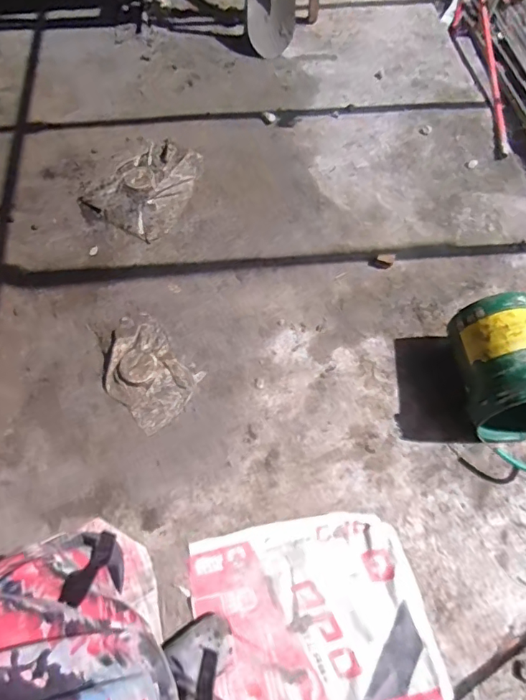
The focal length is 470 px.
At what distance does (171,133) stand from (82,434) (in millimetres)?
1271

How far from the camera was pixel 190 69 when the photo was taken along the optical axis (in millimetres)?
2078

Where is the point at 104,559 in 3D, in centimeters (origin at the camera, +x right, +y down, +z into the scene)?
(-21.8, 28.6, 62.4)

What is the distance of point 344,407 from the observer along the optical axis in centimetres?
141.5

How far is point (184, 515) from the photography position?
1246mm

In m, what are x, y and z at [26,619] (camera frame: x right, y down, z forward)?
(-0.155, 0.176, 0.295)

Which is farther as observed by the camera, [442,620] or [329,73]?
[329,73]

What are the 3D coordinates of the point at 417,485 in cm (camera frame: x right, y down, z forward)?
(41.3, 36.8, 132.0)

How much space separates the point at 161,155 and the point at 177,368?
93.6 cm

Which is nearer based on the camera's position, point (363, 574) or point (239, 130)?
point (363, 574)

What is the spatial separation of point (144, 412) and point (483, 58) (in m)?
2.218

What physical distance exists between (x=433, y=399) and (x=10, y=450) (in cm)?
123.2

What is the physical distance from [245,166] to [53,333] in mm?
965

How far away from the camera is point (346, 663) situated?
110.8 cm

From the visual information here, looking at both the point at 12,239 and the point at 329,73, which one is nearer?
the point at 12,239

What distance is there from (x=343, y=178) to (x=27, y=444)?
144.0 centimetres

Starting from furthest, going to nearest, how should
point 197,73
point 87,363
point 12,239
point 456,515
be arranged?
point 197,73, point 12,239, point 87,363, point 456,515

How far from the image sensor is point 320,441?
53.65 inches

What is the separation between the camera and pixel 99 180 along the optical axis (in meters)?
1.776

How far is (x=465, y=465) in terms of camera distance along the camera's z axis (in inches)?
53.22

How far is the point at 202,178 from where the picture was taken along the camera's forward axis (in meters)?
1.794

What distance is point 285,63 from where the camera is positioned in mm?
2049

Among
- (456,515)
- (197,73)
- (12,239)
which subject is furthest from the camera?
(197,73)
